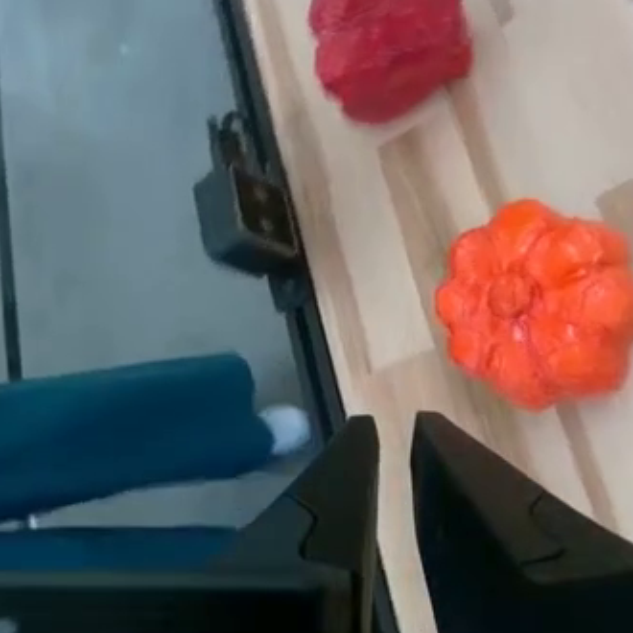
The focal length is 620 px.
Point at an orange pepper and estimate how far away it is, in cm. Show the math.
Pixel: (541, 302)
Endpoints: (508, 401), (574, 217)
Size in the image = √((574 − 508)² + (401 − 217)²) = 195 px
Real size ≈ 6.9 cm
Depth = focal length × real size / size in the image = 620 × 6.9 / 195 = 21.9 cm
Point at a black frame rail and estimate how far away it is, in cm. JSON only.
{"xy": [294, 279], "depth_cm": 33.5}
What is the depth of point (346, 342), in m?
0.317
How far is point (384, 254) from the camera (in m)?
0.313
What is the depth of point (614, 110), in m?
0.263
